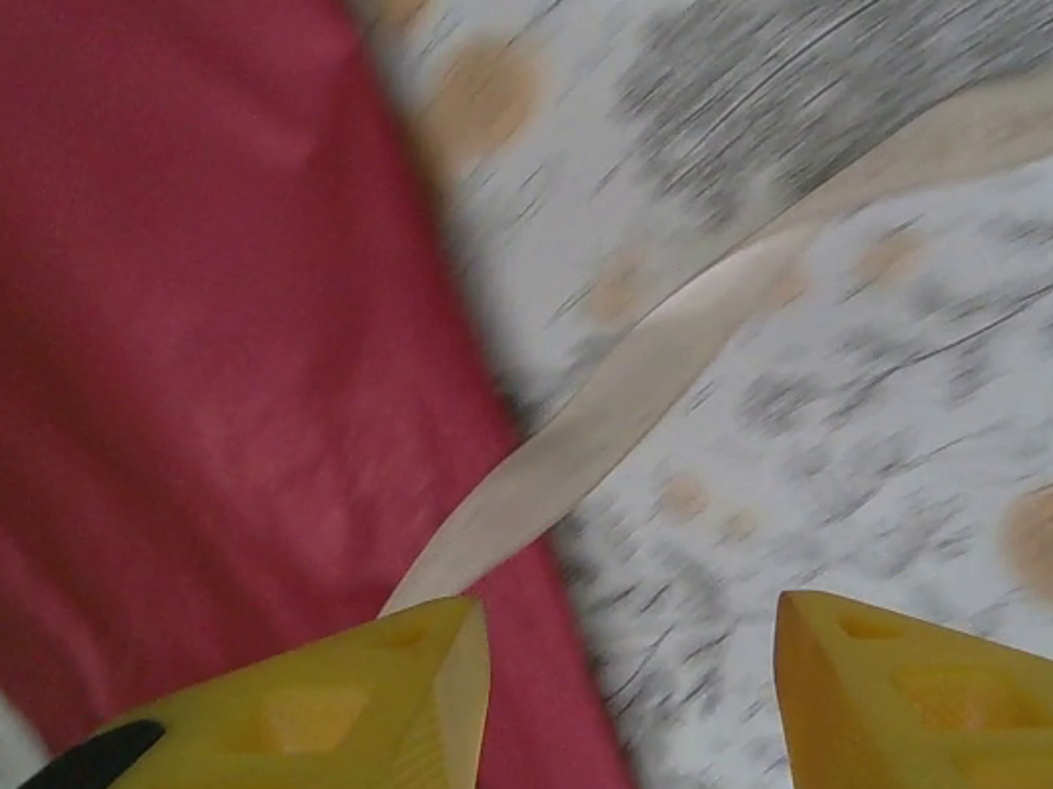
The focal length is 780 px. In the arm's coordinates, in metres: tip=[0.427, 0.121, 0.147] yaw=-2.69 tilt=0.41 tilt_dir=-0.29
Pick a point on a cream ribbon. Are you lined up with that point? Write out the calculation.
Cream ribbon: pixel (1001, 125)
Spot straight below the gripper: (771, 387)
Gap right in the image ≈ 0.056 m
Gap up in the image ≈ 0.069 m
Image right, in the arm's axes = (cos(yaw), sin(yaw)) = (cos(-2.69), sin(-2.69)) = (-0.900, -0.436)
Image up, in the arm's axes = (-sin(yaw), cos(yaw)) = (0.436, -0.900)
Move = gap right × image right + gap up × image up = 0.056 × (-0.900, -0.436) + 0.069 × (0.436, -0.900) = (-0.020, -0.087) m
Goal = tip + move = (0.427, 0.121) + (-0.020, -0.087) = (0.407, 0.034) m
Length of the move = √((-0.020)² + (-0.087)²) = 0.089 m
Lined up (within 0.02 m)? 0.089 ≥ 0.02, so no
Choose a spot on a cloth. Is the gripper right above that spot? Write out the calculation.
Cloth: pixel (237, 409)
Spot straight below the gripper: (771, 387)
Gap right in the image ≈ -0.158 m
Gap up in the image ≈ -0.009 m
Image right, in the arm's axes = (cos(yaw), sin(yaw)) = (cos(-2.69), sin(-2.69)) = (-0.900, -0.436)
Image up, in the arm's axes = (-sin(yaw), cos(yaw)) = (0.436, -0.900)
Move = gap right × image right + gap up × image up = -0.158 × (-0.900, -0.436) + (-0.009) × (0.436, -0.900) = (0.138, 0.077) m
Goal = tip + move = (0.427, 0.121) + (0.138, 0.077) = (0.565, 0.198) m
Length of the move = √(0.138² + 0.077²) = 0.158 m
Lined up (within 0.02 m)? 0.158 ≥ 0.02, so no
